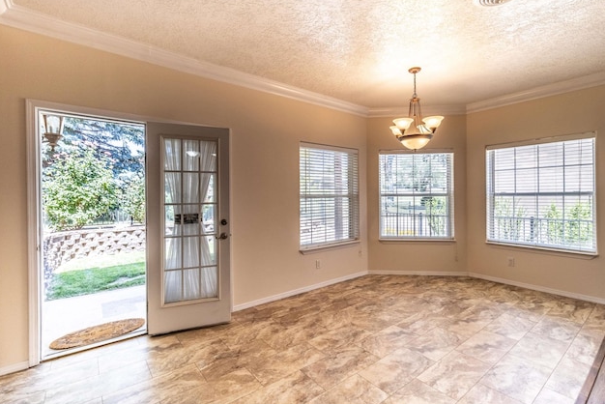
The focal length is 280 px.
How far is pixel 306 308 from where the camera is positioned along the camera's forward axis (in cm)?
346

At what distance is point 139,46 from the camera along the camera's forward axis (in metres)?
2.74

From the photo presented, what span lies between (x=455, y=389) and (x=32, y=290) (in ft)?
10.9

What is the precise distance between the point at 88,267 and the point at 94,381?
13.5 feet

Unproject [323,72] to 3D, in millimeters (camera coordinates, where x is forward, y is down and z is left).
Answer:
(3394, -1535, -247)

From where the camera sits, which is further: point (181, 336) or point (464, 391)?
point (181, 336)

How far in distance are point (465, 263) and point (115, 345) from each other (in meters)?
4.91

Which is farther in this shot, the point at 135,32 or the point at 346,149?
the point at 346,149

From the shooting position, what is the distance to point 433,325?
2.96 metres

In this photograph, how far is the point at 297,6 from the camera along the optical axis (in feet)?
7.12

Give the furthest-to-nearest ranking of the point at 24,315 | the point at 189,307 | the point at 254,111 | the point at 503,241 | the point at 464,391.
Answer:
the point at 503,241 → the point at 254,111 → the point at 189,307 → the point at 24,315 → the point at 464,391

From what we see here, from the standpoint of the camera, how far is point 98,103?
2.59 meters

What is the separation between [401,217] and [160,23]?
4.17m

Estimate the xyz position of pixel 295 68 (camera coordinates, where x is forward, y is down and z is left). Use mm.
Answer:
(3260, -1529, 83)

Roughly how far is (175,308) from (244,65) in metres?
2.70

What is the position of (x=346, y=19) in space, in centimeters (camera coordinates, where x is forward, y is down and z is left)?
(234, -149, -36)

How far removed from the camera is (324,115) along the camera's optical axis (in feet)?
14.1

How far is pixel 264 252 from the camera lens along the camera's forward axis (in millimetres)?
3657

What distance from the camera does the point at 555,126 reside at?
150 inches

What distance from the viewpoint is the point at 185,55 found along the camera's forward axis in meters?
2.96

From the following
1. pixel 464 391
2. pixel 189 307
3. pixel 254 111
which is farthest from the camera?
pixel 254 111

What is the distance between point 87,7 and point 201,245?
7.28 ft

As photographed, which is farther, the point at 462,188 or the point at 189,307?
the point at 462,188
